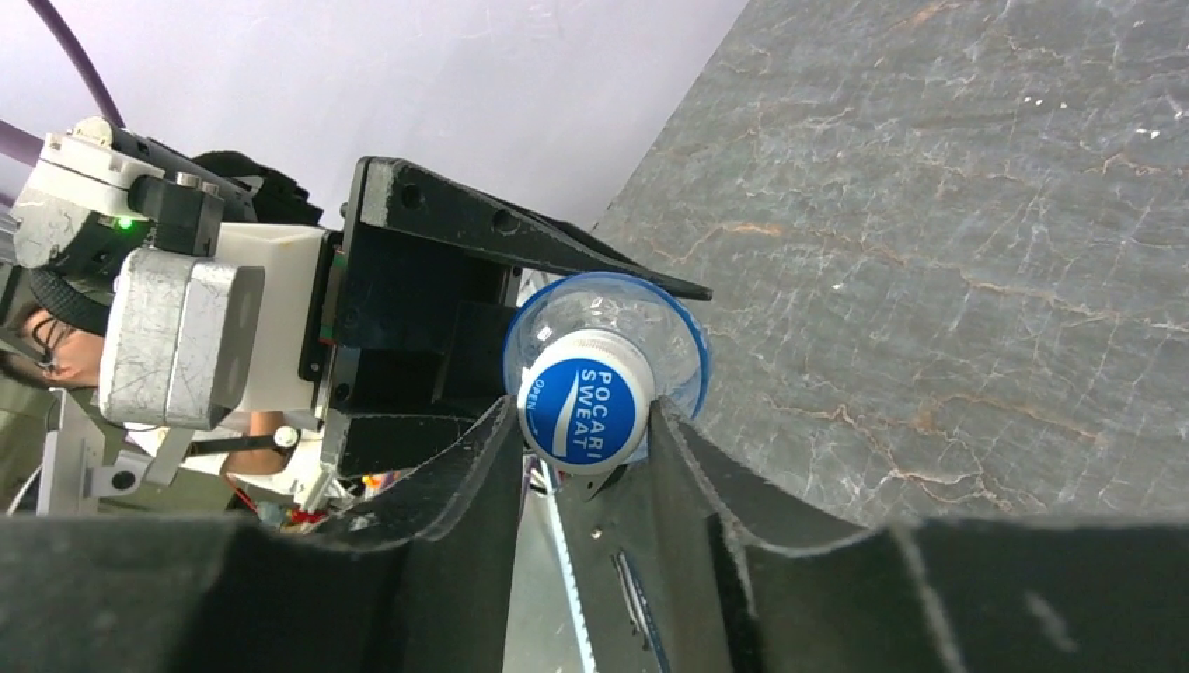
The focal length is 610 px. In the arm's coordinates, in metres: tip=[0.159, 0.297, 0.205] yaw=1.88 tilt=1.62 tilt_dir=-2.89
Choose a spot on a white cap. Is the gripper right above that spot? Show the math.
White cap: pixel (588, 389)
Where the gripper would land: (978, 591)
Error right in the image: about 0.013 m (as if seen from straight overhead; perspective puts the point's pixel left of the landing spot)
Error up in the image: about -0.007 m (as if seen from straight overhead; perspective puts the point's pixel above the landing spot)
Image right, in the arm's axes = (cos(yaw), sin(yaw)) = (cos(1.88), sin(1.88)) = (-0.304, 0.953)
Image up, in the arm's axes = (-sin(yaw), cos(yaw)) = (-0.953, -0.304)
Move = error right * image right + error up * image up = 0.013 * (-0.304, 0.953) + (-0.007) * (-0.953, -0.304) = (0.003, 0.015) m
New position = tip + move = (0.159, 0.297) + (0.003, 0.015) = (0.162, 0.312) m
Distance to move = sqrt(0.003^2 + 0.015^2) = 0.015 m
Lined up (within 0.02 m)? 0.015 < 0.02, so yes
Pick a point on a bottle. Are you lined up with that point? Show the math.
Bottle: pixel (605, 344)
Where the gripper would land: (978, 591)
Error right in the image: about 0.016 m (as if seen from straight overhead; perspective puts the point's pixel left of the landing spot)
Error up in the image: about 0.005 m
Image right, in the arm's axes = (cos(yaw), sin(yaw)) = (cos(1.88), sin(1.88)) = (-0.304, 0.953)
Image up, in the arm's axes = (-sin(yaw), cos(yaw)) = (-0.953, -0.304)
Move = error right * image right + error up * image up = 0.016 * (-0.304, 0.953) + 0.005 * (-0.953, -0.304) = (-0.010, 0.014) m
New position = tip + move = (0.159, 0.297) + (-0.010, 0.014) = (0.149, 0.311) m
Distance to move = sqrt((-0.010)^2 + 0.014^2) = 0.017 m
Lined up (within 0.02 m)? 0.017 < 0.02, so yes
